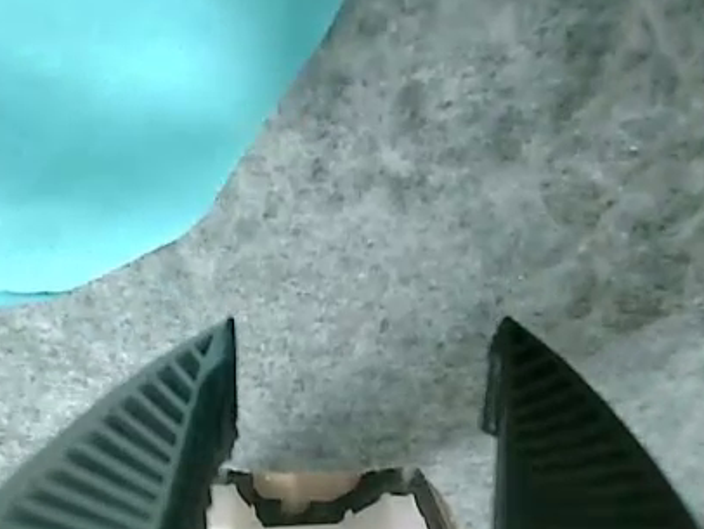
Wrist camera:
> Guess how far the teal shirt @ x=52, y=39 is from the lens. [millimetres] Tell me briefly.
Relative to the camera, the teal shirt @ x=52, y=39 sits at a depth of 119 millimetres.
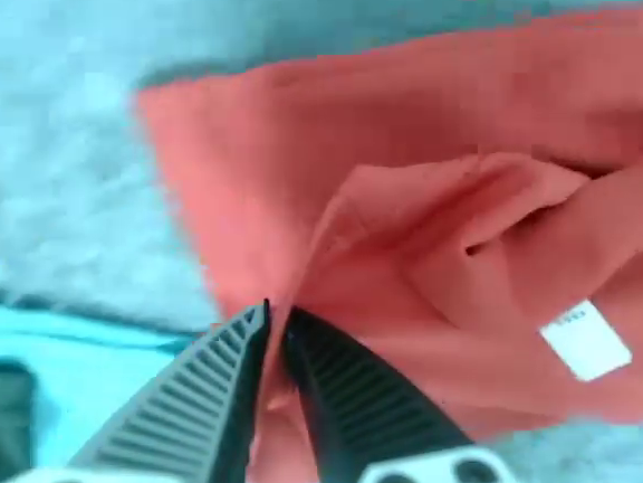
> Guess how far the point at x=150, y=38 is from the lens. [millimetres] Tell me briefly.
Relative to the camera, the point at x=150, y=38 sits at a depth of 131 millimetres.
